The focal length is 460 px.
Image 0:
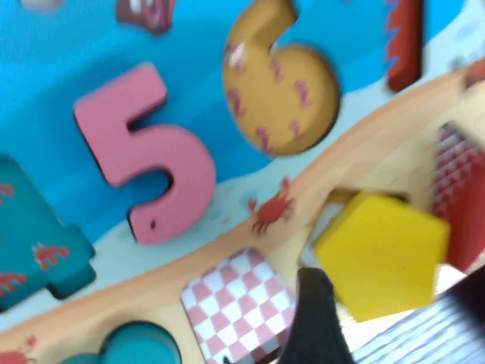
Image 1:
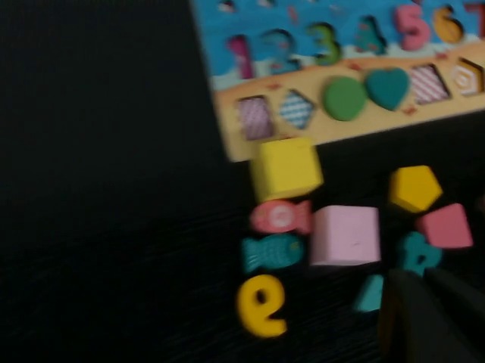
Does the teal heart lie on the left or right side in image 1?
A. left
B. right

B. right

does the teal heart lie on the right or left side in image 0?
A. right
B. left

B. left

